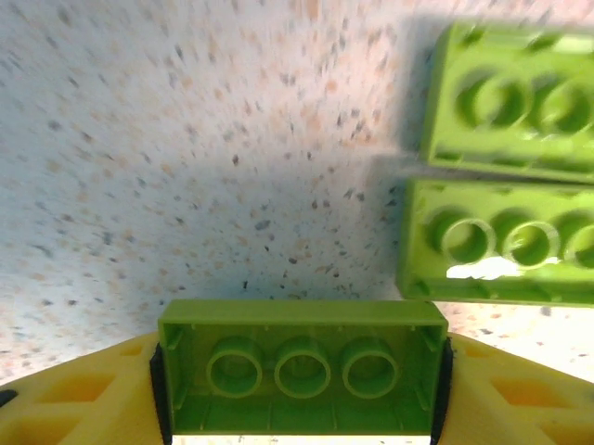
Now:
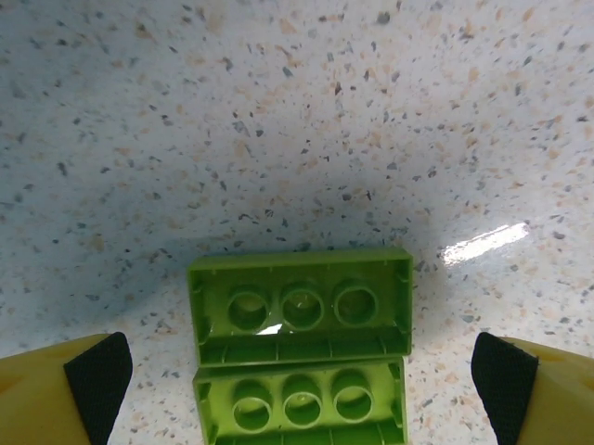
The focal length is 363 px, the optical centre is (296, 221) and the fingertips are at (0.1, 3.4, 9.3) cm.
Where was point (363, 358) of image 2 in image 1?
out of view
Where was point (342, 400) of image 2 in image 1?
[581, 248]
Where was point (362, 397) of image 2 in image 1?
out of view
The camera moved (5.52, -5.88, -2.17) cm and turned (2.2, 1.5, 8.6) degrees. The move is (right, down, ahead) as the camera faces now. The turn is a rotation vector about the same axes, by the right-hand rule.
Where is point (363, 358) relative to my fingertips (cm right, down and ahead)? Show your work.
In image 1: out of view, so can't triangulate
Depth ~ 10.6 cm
Right of the camera = (x - centre x) * depth / focal length = (363 - 296) * 10.6 / 363 = 2.0 cm
Down from the camera = (y - centre y) * depth / focal length = (358 - 221) * 10.6 / 363 = 4.0 cm
From the fingertips = (right, down, depth) - fingertips = (2.0, 4.0, 10.6) - (0.1, 3.4, 9.3) = (1.9, 0.6, 1.3) cm
Between the fingers? maybe
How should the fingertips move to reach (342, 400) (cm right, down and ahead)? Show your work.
In image 1: (581, 248)
Lens distortion: small
Without the rotation = (581, 248) rotated by (-2.2, -1.5, -8.6) degrees = (568, 220)
Shift in x = 568 - 342 = 226 px
Pixels from centre = 568 - 296 = 272 px
Depth = (focal length * move right - pixels from centre * move ahead) / shift = (363 * 5.52 - 272 * (-2.17)) / 226 = (2003.76 - (-590.24)) / 226 = 2594 / 226 = 11.5 cm
Right of the camera = (x - centre x) * depth / focal length = (342 - 296) * 11.5 / 363 = 1.5 cm
Down from the camera = (y - centre y) * depth / focal length = (400 - 221) * 11.5 / 363 = 5.7 cm
From the fingertips = (right, down, depth) - fingertips = (1.5, 5.7, 11.5) - (0.1, 3.4, 9.3) = (1.4, 2.3, 2.2) cm
Between the fingers? no
